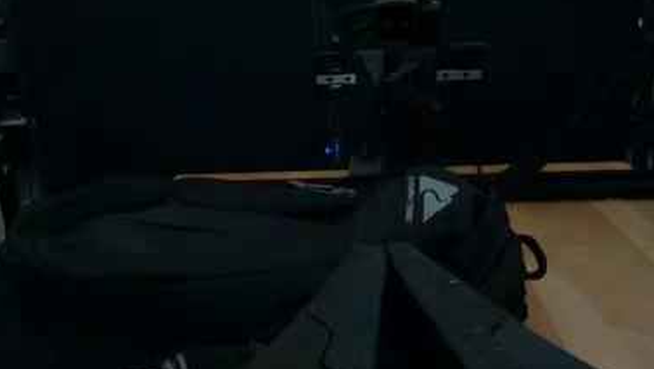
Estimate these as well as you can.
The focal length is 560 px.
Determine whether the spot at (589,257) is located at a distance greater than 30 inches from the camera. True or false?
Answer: false
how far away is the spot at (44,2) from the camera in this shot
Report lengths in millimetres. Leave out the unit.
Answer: 1309
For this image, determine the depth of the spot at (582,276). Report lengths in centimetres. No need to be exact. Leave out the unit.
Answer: 54
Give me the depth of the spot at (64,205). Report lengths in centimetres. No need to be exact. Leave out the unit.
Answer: 50
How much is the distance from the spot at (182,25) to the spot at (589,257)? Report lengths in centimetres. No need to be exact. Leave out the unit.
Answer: 101
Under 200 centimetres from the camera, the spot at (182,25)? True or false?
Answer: true
